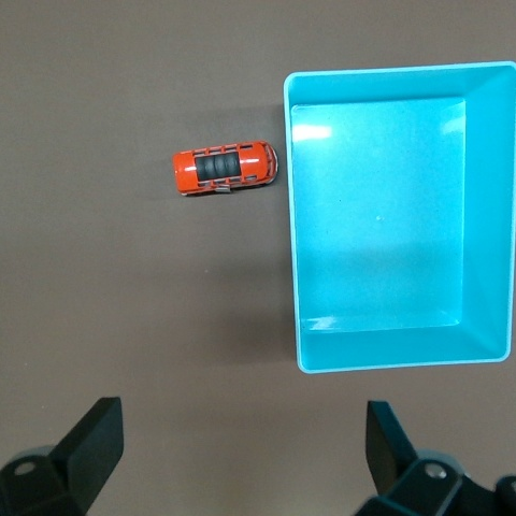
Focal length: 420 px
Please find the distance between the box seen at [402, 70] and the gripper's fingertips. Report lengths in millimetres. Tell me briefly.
My estimate: 364 millimetres.
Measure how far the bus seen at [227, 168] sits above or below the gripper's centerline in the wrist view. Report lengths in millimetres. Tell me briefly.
Looks like 127 millimetres up.
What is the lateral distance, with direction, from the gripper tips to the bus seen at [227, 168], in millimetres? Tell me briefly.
Looks like 41 millimetres left.
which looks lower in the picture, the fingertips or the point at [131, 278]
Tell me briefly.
The fingertips are lower in the picture.
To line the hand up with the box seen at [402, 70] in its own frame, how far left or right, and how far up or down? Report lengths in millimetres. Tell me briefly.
The gripper should go 136 millimetres right and 214 millimetres up.
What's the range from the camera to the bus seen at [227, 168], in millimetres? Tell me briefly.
Somewhere near 471 millimetres.
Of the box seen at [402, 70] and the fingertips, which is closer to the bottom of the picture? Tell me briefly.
The fingertips are closer to the bottom edge than the box seen at [402, 70].
